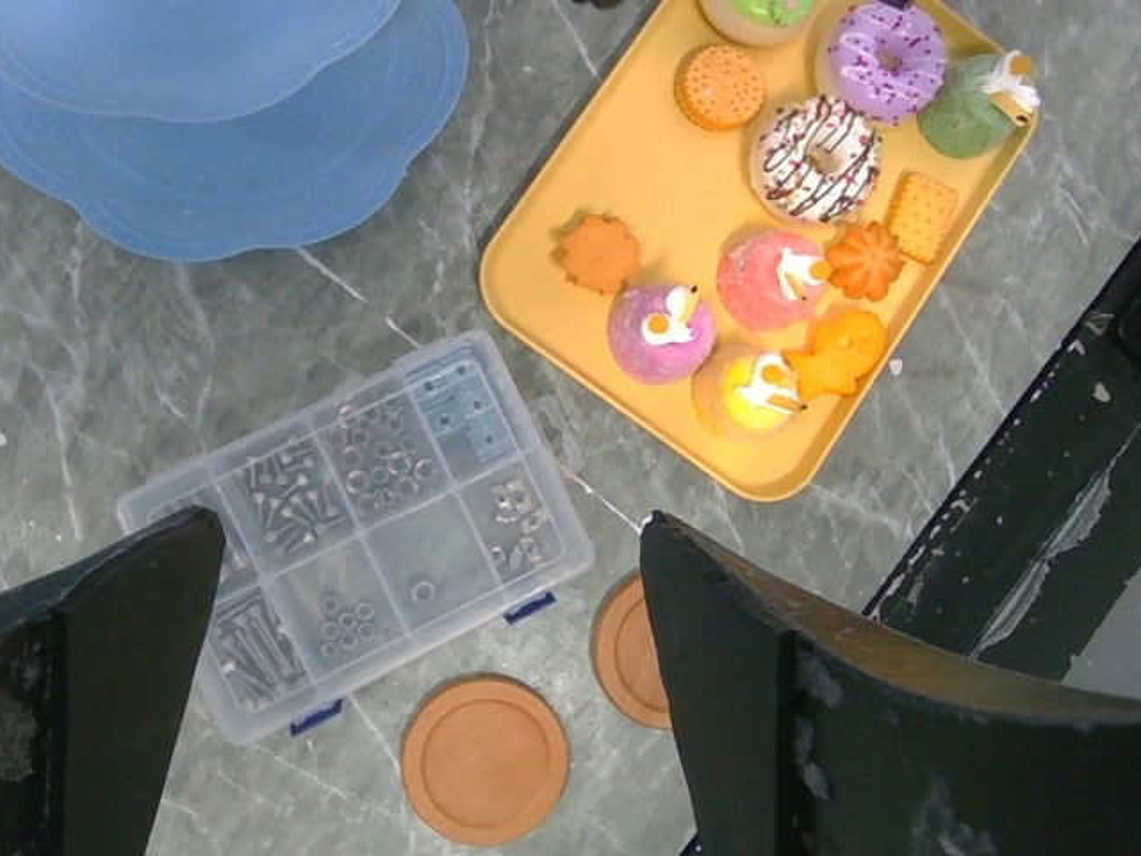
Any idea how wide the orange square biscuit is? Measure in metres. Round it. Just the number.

0.03

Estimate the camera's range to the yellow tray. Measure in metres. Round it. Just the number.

0.43

